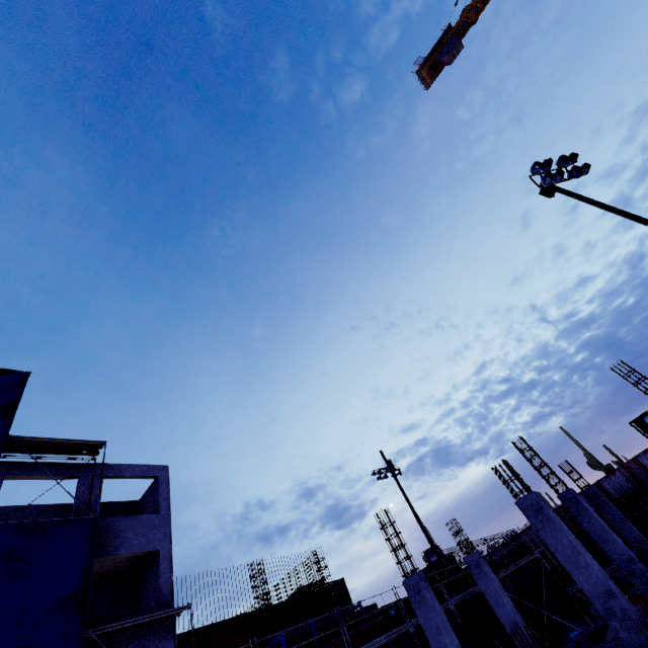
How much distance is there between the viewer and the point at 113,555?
50.3 feet

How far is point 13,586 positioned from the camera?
37.8 ft

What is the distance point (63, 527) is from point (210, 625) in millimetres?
8336

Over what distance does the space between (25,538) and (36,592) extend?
6.76 ft

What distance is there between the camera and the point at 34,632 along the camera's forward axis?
11.0 m

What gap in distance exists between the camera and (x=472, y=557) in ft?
47.1

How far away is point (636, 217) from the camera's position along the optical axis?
13438mm

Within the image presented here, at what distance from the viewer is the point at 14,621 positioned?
11.0 meters

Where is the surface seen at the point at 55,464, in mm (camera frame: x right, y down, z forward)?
(-13781, 7189, 16609)

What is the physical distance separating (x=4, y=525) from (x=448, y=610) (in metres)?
22.5

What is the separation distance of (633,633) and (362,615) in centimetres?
1448

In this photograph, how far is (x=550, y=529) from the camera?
9.00 meters

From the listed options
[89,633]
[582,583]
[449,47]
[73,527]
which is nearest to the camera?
[582,583]

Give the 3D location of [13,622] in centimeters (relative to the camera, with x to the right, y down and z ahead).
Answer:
(-1047, 1006, 1093)

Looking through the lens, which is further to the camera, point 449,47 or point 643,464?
point 449,47

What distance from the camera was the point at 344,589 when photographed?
2845cm

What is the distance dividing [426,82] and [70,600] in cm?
6137

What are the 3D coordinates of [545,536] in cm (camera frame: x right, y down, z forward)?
(617, 591, 903)

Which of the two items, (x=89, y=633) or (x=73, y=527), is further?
(x=73, y=527)

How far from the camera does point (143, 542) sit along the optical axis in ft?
54.0

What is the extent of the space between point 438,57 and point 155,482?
57.9 meters

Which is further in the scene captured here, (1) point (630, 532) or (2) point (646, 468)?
(2) point (646, 468)

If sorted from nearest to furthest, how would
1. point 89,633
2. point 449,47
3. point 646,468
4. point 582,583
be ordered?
point 582,583 → point 89,633 → point 646,468 → point 449,47
